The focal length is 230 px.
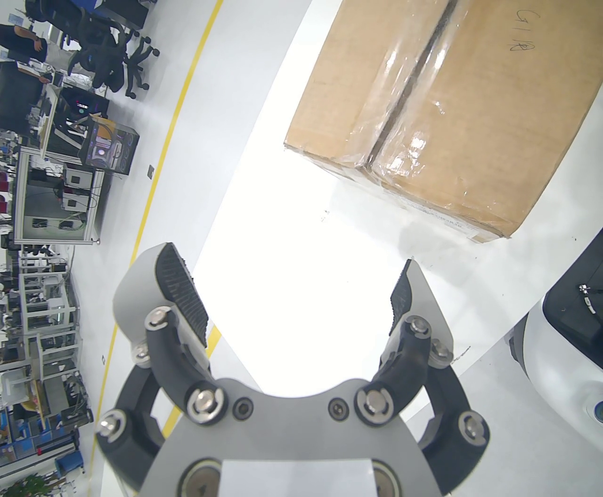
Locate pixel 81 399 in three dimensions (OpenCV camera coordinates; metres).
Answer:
(-3.699, 2.597, 3.593)

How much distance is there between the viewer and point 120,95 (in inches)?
104.19

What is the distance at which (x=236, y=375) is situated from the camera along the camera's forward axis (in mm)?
1423

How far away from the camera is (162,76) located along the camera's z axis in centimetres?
203.6

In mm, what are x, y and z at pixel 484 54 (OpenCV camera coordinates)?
(150, -154, 158)

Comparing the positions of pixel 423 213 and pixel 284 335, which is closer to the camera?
pixel 423 213

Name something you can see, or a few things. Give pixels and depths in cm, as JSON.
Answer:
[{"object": "box", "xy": [437, 108], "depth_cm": 17.8}]

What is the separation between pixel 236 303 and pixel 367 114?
0.489 m

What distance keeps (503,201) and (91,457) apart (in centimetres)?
624.5

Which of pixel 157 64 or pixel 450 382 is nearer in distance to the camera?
pixel 450 382

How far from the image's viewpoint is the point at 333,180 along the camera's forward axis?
16.29 inches

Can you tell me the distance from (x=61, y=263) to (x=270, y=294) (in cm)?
556.0

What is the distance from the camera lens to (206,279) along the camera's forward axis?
63.5 centimetres

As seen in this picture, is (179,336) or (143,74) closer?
(179,336)

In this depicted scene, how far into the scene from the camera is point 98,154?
7.153 ft

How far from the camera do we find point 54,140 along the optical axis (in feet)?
6.750

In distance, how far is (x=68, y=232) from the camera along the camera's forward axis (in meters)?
2.765

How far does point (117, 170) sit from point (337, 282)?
294.2 cm
